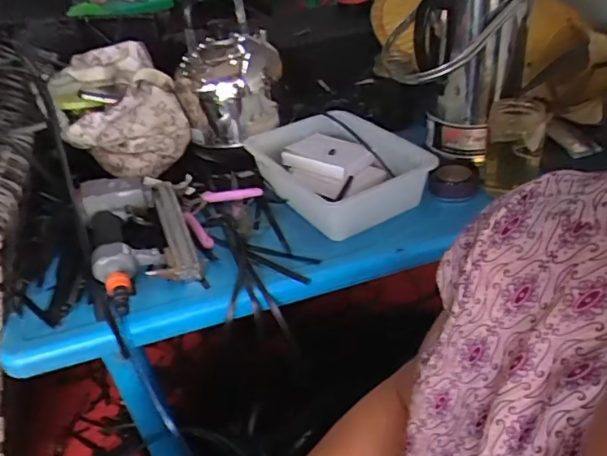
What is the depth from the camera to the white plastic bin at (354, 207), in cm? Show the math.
Edge pixels: (257, 134), (408, 210)
Physical span across the line of sight ≈ 26.6 cm
Span in the image = √((408 − 257)² + (210 − 134)²) = 169 px
Focal length ≈ 530 px
Distance from the camera = focal length × physical span ÷ span in the image = 530 × 26.6 ÷ 169 = 83.4 cm
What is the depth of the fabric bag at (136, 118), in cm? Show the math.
Edge pixels: (114, 44), (155, 178)
Physical span across the line of sight ≈ 24.7 cm
Span in the image = √((155 − 114)² + (178 − 44)²) = 140 px
Distance from the camera = focal length × physical span ÷ span in the image = 530 × 24.7 ÷ 140 = 93.5 cm
